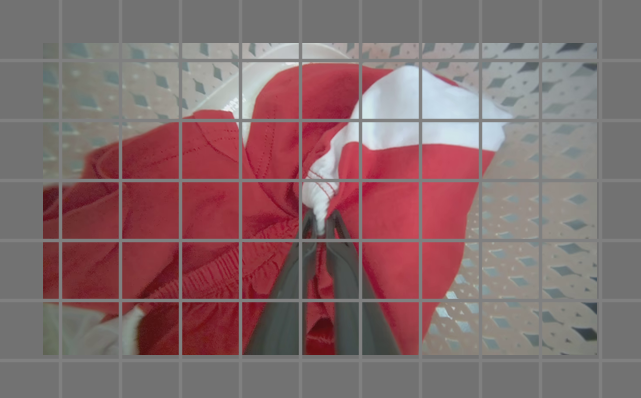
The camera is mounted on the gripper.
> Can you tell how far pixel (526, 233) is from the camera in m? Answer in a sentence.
Pixel (526, 233) appears at a camera distance of 0.122m.
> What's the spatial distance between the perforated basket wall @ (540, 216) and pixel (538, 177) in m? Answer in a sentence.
The estimated distance from pixel (538, 177) to the perforated basket wall @ (540, 216) is 0.024m.
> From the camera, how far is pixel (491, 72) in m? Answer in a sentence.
The estimated depth of pixel (491, 72) from the camera is 0.107m.
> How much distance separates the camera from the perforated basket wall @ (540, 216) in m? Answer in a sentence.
The camera depth at the perforated basket wall @ (540, 216) is 0.118m.
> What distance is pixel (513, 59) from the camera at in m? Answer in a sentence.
The distance from the camera to pixel (513, 59) comes out to 0.098m.
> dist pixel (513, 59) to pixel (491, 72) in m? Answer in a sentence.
The vector from pixel (513, 59) to pixel (491, 72) has a length of 0.010m.
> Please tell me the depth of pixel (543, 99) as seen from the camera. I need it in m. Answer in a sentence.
In camera coordinates, pixel (543, 99) has a depth of 0.101m.
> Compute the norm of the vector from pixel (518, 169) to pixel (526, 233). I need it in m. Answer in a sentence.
Pixel (518, 169) and pixel (526, 233) sit about 0.040m from each other.
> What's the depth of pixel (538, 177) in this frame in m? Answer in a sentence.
Pixel (538, 177) appears at a camera distance of 0.119m.
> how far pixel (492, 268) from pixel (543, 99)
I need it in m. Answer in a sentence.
The distance separating pixel (492, 268) and pixel (543, 99) is roughly 0.100m.
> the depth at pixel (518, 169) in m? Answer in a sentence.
The z-distance from the camera to pixel (518, 169) is 0.127m.
